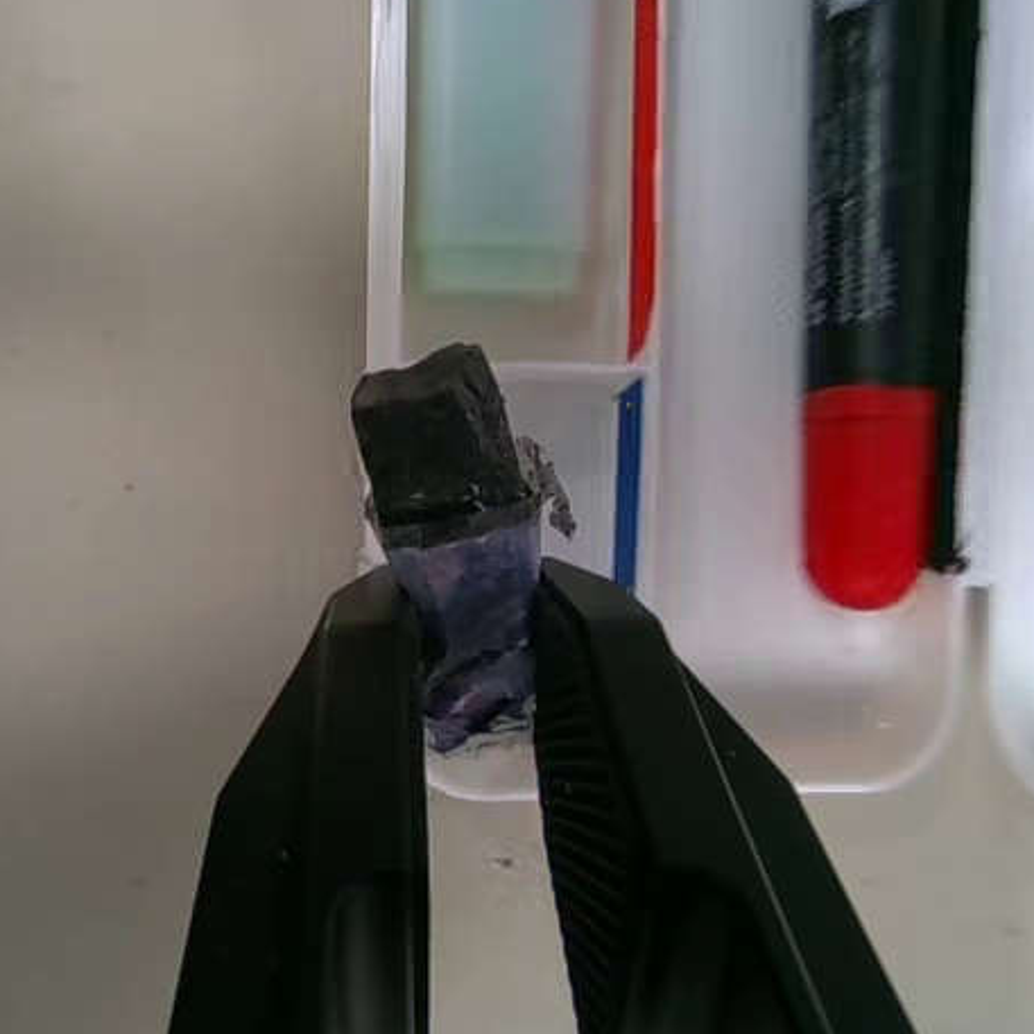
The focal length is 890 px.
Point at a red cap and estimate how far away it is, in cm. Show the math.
Pixel: (869, 433)
Opposite edges: (860, 609), (871, 386)
Apparent span = √((871 - 860)² + (609 - 386)²) = 223 px
Physical span ≈ 3.5 cm
Depth = focal length · physical span / apparent span = 890 · 3.5 / 223 = 14.0 cm
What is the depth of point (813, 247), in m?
0.14
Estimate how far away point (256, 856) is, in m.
0.06
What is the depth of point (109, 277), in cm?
14.5
